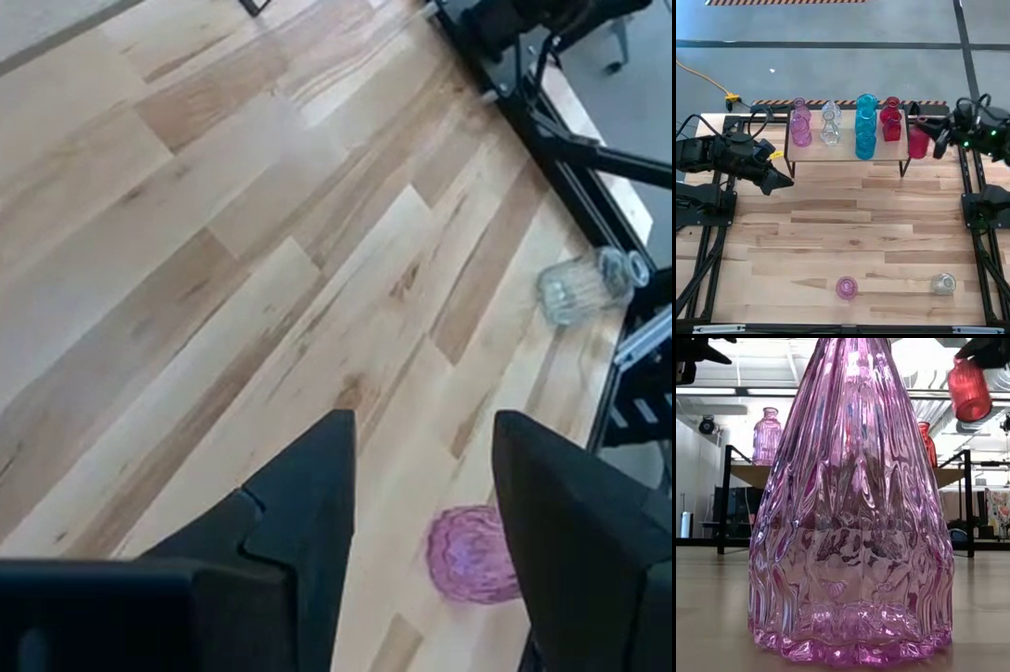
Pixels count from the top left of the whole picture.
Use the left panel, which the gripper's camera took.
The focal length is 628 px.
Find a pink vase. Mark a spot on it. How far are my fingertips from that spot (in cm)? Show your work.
Where the fingertips would meet: at (435, 438), depth ~ 11.0 cm
Pink vase: at (474, 553), depth ~ 45.4 cm
Ahead = object depth - fingertip depth = 45.4 - 11.0 = 34.4 cm
Right of the fingertips ~ 6.1 cm
Down from the fingertips ~ 14.4 cm
Straight-line distance = sqrt(ahead**2 + right**2 + down**2) = sqrt(34.4**2 + 6.1**2 + 14.4**2) = 37.8 cm
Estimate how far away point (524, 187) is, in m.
0.682
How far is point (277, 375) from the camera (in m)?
0.410
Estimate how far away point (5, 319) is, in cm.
31.2
